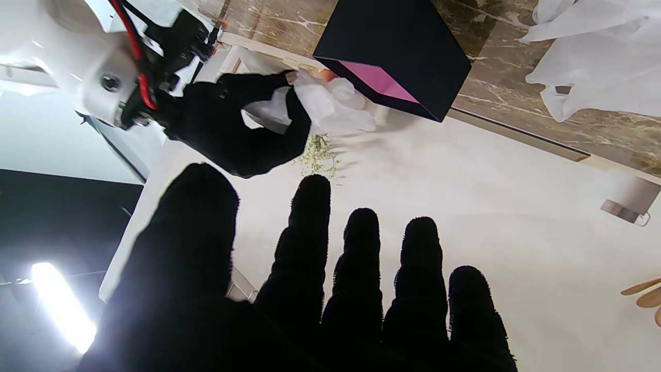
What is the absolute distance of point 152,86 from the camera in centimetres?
22.8

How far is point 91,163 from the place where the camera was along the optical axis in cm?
257.3

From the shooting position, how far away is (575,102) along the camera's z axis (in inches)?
9.91

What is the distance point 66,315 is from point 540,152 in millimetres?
2566

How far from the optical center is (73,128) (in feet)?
7.504

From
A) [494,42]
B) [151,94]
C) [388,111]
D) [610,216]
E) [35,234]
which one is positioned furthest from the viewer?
[35,234]

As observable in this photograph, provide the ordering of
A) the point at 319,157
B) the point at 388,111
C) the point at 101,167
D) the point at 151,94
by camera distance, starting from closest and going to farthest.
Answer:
the point at 151,94, the point at 388,111, the point at 319,157, the point at 101,167

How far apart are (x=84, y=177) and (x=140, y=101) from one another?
3.316 m

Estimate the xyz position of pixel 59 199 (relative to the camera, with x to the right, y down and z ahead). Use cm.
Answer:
(-242.7, 8.0, 244.9)

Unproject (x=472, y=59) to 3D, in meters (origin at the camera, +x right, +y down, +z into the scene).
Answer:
(0.158, -0.150, 0.322)

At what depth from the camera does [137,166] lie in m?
1.932

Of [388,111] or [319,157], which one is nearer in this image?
[388,111]

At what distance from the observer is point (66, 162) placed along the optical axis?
247.6 cm

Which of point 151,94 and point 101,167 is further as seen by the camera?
point 101,167

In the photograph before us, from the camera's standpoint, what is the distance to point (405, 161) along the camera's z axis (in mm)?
632

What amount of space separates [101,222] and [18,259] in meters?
0.586

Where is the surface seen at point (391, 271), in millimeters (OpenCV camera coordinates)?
(124, 177, 618)

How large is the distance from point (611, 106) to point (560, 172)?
30.2 centimetres

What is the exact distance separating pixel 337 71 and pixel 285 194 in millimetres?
481

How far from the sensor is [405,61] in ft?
0.884

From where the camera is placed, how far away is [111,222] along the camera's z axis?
102.03 inches

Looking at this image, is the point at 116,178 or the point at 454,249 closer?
the point at 454,249

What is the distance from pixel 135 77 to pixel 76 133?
9.598ft
